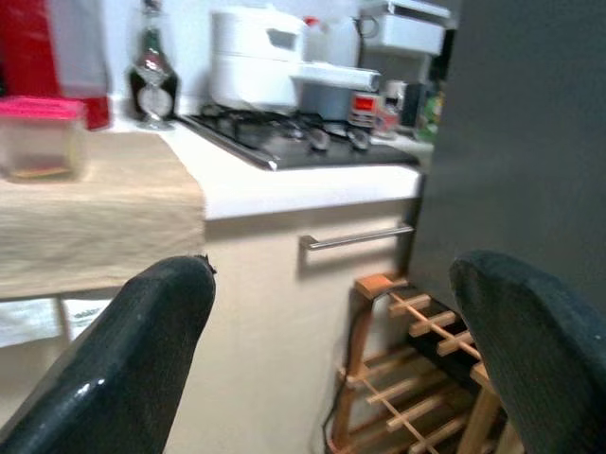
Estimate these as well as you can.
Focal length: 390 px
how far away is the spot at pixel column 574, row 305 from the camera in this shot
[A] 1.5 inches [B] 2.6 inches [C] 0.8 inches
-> B
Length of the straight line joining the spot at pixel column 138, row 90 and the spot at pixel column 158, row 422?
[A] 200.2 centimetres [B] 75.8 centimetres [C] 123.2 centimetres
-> B
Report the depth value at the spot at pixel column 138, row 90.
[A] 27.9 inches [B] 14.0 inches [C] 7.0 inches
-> A
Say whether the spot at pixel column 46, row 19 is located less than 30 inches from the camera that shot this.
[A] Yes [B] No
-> A
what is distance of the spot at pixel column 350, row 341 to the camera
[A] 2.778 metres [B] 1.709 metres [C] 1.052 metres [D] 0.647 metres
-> D
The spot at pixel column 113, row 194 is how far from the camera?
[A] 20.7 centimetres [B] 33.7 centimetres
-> B
